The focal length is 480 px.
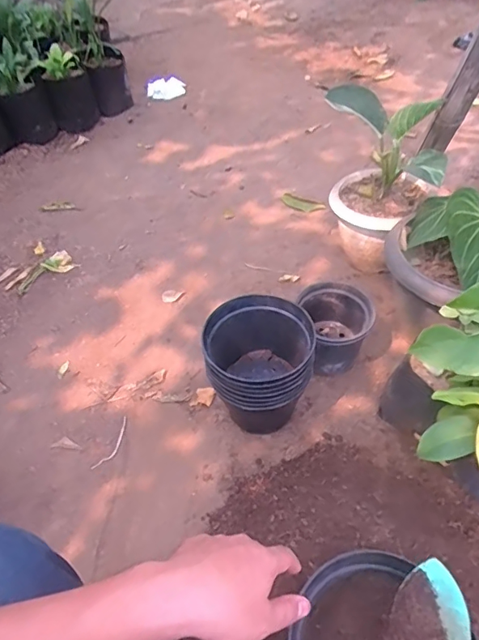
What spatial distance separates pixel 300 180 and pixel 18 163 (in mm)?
786

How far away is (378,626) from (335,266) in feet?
2.458

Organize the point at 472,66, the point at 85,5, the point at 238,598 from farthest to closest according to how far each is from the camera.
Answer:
the point at 85,5 → the point at 472,66 → the point at 238,598

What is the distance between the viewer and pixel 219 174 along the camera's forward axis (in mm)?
1330

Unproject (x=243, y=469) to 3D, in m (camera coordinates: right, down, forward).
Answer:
(0.006, 0.248, 0.792)

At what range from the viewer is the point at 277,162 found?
1361mm

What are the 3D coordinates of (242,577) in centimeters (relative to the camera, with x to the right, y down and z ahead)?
(0.2, 16.8, 31.3)

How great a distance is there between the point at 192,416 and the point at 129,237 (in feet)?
1.694

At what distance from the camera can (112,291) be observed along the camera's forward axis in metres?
1.065

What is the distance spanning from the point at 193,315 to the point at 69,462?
0.374 metres

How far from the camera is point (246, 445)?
81.6 centimetres

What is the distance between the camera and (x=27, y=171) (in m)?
1.330

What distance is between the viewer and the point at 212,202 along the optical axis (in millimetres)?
1271

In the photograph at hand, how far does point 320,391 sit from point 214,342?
23.9 centimetres

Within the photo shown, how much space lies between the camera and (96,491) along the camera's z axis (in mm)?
775

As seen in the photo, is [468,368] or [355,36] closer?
[468,368]

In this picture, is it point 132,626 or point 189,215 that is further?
point 189,215

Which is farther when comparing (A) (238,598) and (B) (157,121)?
(B) (157,121)

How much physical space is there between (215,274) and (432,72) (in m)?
1.235

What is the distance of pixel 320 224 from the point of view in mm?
1188

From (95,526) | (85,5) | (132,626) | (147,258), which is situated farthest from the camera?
(85,5)

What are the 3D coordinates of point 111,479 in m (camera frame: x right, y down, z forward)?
(-0.212, 0.263, 0.789)

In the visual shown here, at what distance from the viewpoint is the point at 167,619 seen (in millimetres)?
280
